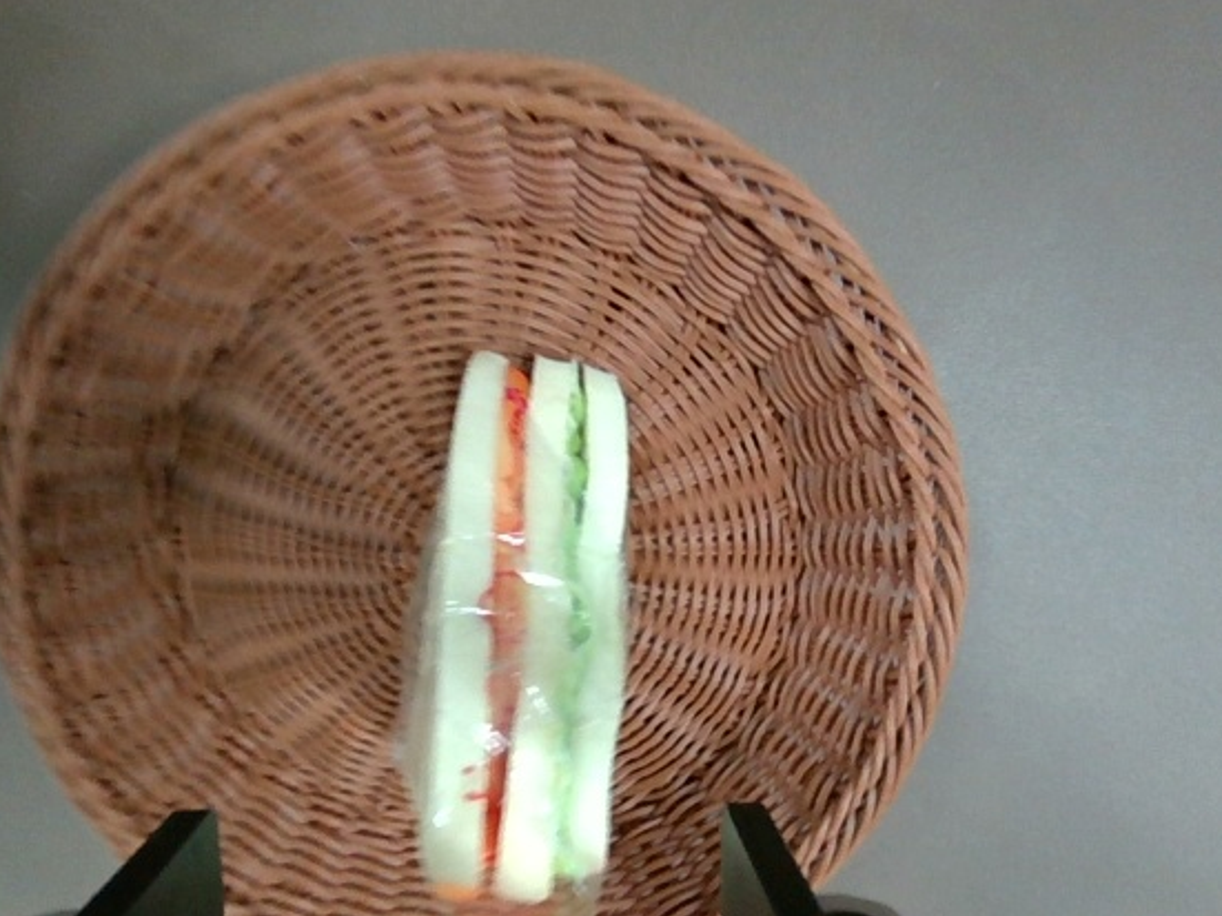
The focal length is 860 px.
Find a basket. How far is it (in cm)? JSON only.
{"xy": [205, 504], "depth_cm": 29.2}
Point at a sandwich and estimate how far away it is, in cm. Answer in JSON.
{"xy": [515, 639], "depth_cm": 21.2}
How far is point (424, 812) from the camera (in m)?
0.204
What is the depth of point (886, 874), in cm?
33.1
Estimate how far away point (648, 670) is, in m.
0.298
